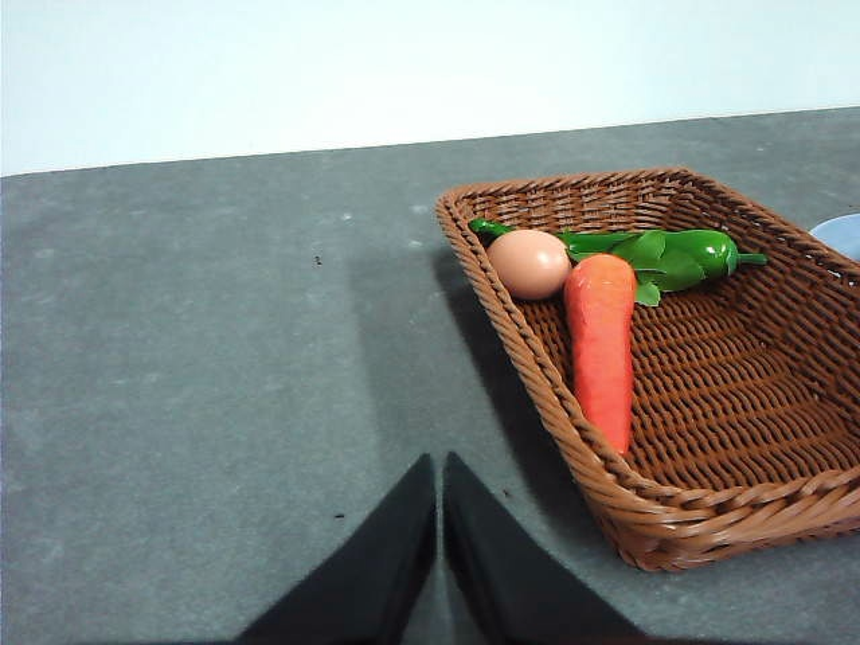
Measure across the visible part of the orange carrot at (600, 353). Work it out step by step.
Actual span ≈ 2.8 cm
Endpoints: (573, 353), (631, 355)
Span in pixels = √((631 - 573)² + (355 - 353)²) = 58 px
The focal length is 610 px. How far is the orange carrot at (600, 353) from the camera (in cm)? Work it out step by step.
Distance = focal length · actual span / span in pixels = 610 · 2.8 / 58 = 29.4 cm
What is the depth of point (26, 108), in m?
0.618
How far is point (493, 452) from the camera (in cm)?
29.7
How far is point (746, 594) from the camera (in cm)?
23.3
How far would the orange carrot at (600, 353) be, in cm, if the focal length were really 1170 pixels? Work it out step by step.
Distance = focal length · actual span / span in pixels = 1170 · 2.8 / 58 = 56.5 cm
